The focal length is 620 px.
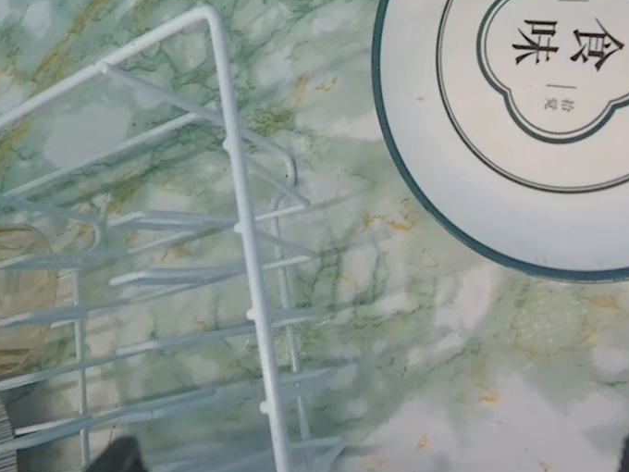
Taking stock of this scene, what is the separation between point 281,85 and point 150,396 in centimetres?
18.5

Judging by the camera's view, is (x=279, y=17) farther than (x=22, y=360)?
No

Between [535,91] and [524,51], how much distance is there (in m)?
0.017

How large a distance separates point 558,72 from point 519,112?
0.88 inches

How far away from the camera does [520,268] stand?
0.789 feet

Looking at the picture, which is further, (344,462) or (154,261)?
(154,261)

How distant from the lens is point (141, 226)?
0.389m

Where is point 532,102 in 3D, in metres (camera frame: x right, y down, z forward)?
(0.094, -0.054, 0.252)

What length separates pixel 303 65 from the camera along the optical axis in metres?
0.329

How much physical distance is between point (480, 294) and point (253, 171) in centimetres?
13.7

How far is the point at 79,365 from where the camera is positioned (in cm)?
41.4

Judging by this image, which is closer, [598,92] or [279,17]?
[598,92]

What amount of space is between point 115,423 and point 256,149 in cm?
17.6

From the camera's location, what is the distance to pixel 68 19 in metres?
0.443

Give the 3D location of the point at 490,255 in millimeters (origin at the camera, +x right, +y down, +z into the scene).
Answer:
(72, 6, 248)

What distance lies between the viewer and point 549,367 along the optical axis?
25.9 cm

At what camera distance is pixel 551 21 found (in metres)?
0.245

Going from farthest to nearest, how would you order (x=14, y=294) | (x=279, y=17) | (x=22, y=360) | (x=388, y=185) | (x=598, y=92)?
(x=22, y=360) > (x=14, y=294) > (x=279, y=17) > (x=388, y=185) > (x=598, y=92)

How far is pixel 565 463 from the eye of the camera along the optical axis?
25.8 cm

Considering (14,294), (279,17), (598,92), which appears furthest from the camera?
(14,294)

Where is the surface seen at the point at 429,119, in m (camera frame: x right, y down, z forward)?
(0.054, -0.050, 0.273)

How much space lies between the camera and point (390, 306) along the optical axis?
30.0 cm

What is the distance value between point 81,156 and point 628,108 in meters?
0.342
